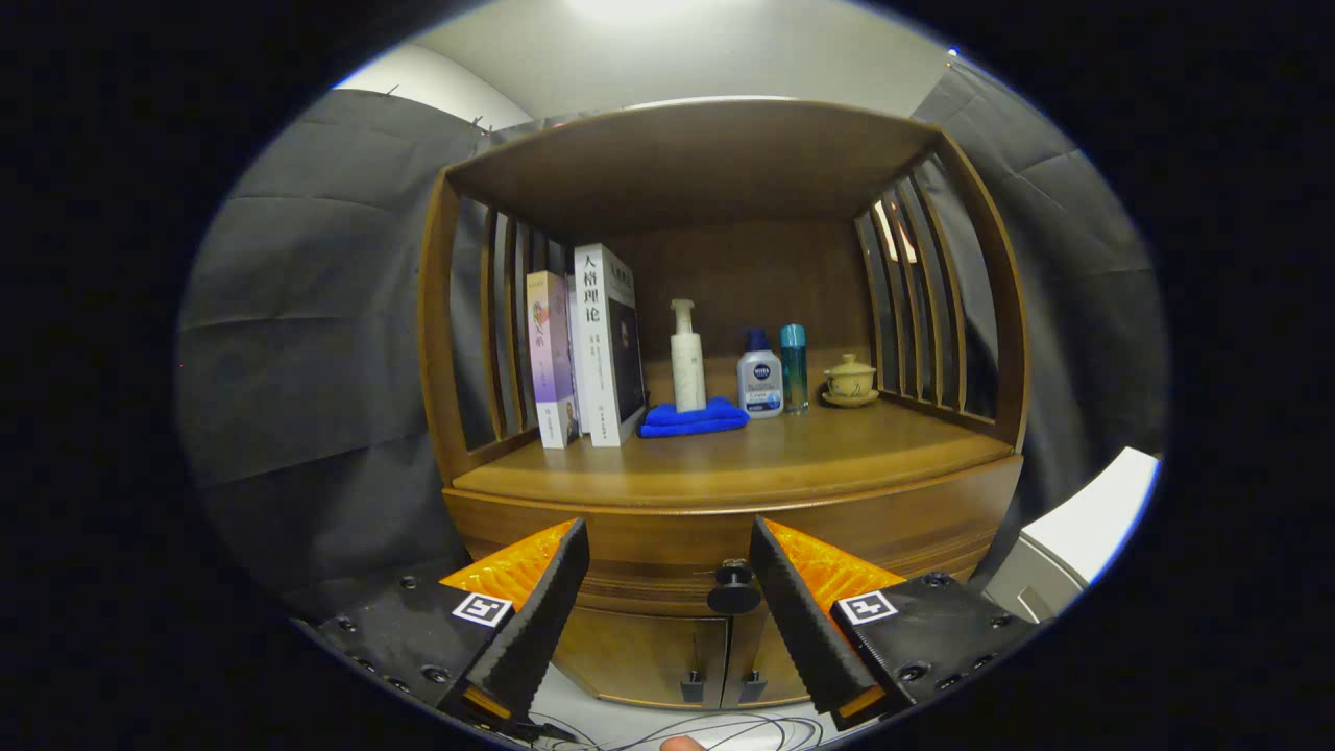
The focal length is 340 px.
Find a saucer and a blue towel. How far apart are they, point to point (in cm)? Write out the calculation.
Saucer: pixel (869, 397), depth ≈ 44.2 cm
Blue towel: pixel (721, 418), depth ≈ 41.8 cm
Offset across the image ≈ 22.9 cm
Depth offset = 44.2 - 41.8 = 2.4 cm
Straight-line distance = sqrt(offset across the image^2 + depth offset^2) = sqrt(22.9^2 + 2.4^2) = 23.0 cm
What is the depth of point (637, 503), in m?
0.241
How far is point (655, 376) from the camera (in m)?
0.578
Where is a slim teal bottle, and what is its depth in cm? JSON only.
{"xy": [790, 335], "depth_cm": 45.6}
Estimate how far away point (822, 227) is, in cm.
51.5
